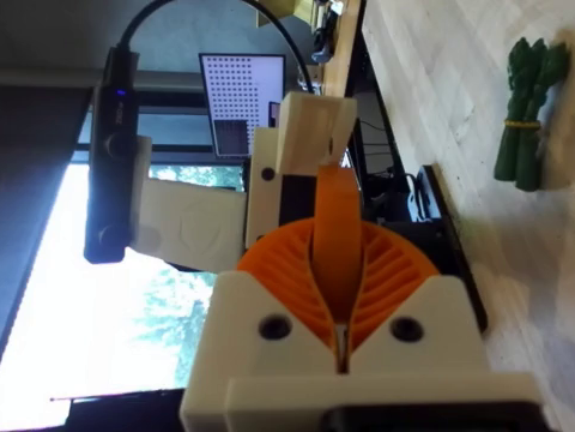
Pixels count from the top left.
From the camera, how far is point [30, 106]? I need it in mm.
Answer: ~1573 mm
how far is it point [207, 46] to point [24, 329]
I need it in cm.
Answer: ~103.9 cm
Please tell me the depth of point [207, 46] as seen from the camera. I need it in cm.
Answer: ~148.7 cm
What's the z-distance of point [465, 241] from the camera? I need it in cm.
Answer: ~36.7 cm
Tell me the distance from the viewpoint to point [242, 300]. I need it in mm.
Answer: ~124 mm
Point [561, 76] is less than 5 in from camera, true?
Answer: No
